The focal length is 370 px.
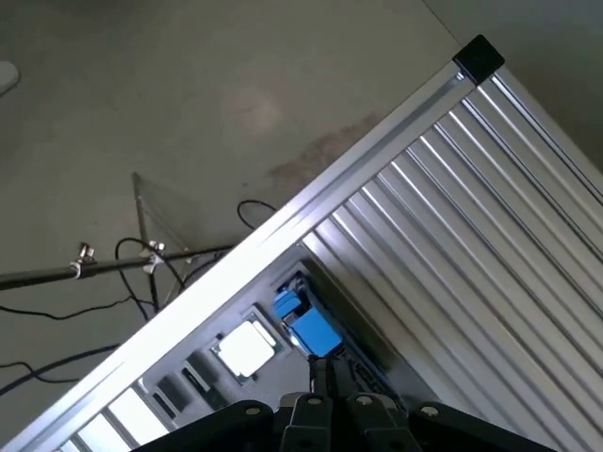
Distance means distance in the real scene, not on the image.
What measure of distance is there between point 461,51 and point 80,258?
56.6 centimetres

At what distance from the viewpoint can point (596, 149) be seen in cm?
106.9

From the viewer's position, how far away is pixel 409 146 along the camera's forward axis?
378 millimetres

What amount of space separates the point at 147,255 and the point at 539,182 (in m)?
0.738

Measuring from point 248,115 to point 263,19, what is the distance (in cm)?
34.1

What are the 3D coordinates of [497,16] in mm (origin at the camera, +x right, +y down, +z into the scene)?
(572, -624, 1068)

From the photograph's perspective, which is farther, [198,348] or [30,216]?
[30,216]

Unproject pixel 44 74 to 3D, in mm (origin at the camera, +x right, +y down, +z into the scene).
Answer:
(-873, -531, 1250)

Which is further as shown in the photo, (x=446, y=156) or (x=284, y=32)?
(x=284, y=32)

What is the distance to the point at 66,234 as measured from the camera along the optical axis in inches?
48.10

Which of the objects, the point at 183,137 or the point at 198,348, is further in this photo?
the point at 183,137

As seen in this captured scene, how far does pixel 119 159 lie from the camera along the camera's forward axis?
1.229 metres

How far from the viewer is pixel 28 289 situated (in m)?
1.235

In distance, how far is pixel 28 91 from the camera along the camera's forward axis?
49.15 inches

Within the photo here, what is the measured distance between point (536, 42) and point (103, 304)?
1532 mm

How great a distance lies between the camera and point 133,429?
0.366 metres

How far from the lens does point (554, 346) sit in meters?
0.372

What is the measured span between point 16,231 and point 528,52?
1698mm

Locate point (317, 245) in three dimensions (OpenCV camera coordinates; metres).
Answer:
(0.016, 0.015, 0.373)

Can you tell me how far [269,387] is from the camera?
36.0cm

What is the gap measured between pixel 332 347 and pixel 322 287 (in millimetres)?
157
